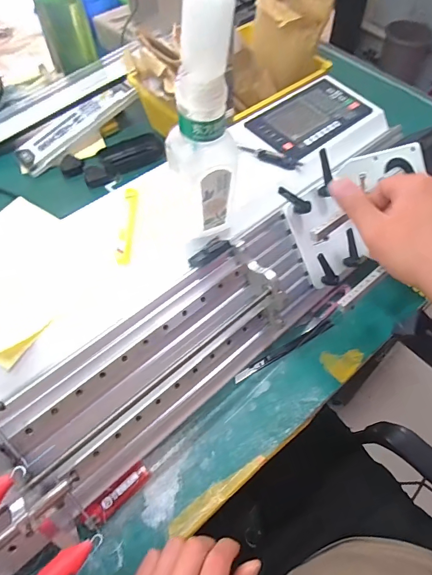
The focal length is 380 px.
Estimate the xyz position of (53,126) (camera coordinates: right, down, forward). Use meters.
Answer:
(-0.280, -0.276, 0.720)

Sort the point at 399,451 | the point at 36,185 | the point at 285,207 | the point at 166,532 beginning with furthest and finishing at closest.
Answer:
the point at 36,185 → the point at 399,451 → the point at 285,207 → the point at 166,532

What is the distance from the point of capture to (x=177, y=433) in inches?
17.19

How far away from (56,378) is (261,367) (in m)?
0.237

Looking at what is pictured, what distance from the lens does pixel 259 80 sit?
0.649m

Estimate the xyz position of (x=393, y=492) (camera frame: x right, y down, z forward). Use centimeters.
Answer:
(25.8, 29.9, 50.3)

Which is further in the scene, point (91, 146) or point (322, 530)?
point (91, 146)

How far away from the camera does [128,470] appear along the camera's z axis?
1.352ft

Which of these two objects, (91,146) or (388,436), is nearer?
(388,436)

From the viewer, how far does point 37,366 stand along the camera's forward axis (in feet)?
1.194

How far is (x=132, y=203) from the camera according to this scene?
1.488 ft

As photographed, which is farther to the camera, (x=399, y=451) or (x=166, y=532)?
(x=399, y=451)

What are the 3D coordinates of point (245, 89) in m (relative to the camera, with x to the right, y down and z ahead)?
(0.051, -0.317, 0.644)

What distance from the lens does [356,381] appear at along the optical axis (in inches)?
39.99

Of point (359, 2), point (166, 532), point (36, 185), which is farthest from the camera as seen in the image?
point (359, 2)

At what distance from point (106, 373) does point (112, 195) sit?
0.672ft

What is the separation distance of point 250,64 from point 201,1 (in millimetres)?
383

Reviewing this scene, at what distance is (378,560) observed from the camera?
16.06 inches

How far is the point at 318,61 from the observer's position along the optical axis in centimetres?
69.9

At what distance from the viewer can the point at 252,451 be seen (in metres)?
0.420

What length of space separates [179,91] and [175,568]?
1.260 ft

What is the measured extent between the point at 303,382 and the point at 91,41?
695 millimetres

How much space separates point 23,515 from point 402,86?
98.5cm
